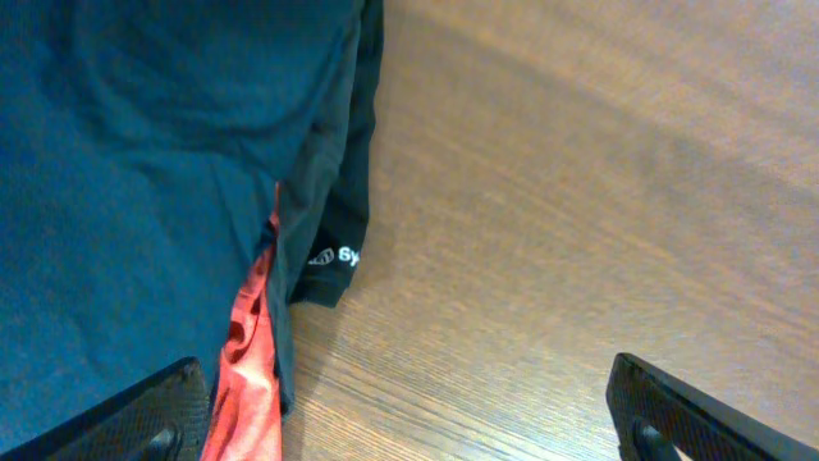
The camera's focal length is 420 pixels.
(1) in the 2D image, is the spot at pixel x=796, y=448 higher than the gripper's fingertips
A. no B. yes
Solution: A
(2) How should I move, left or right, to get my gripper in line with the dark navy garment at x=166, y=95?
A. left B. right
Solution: A
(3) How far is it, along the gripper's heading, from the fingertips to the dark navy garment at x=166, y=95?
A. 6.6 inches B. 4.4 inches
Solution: A
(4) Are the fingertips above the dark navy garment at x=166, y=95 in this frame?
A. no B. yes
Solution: A
